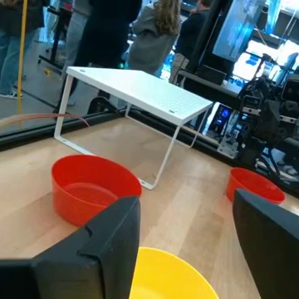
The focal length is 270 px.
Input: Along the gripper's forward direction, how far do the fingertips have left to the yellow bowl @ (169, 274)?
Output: 4.4 in ahead.
